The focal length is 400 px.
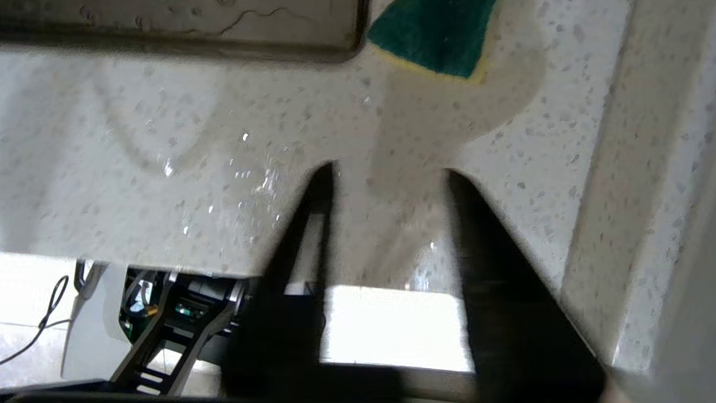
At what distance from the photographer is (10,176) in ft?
0.63

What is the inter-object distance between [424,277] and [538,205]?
68 millimetres

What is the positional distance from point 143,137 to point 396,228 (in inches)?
5.08

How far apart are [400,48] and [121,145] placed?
13.7cm

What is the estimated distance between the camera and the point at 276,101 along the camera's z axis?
0.600 feet

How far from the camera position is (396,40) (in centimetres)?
14.5

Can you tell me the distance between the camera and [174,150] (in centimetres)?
18.9

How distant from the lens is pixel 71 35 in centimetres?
18.6

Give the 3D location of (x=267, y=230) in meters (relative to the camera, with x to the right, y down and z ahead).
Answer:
(-0.046, 0.014, 0.203)

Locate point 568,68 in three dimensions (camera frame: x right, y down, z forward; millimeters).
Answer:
(95, -60, 180)

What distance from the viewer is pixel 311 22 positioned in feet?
0.60

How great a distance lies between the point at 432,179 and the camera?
19.7 centimetres

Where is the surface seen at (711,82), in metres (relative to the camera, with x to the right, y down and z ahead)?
(0.127, -0.043, 0.144)

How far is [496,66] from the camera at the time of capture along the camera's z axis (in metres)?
0.18

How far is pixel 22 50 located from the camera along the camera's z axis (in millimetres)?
174

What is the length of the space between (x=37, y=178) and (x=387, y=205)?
171mm

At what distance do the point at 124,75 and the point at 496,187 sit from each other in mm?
181
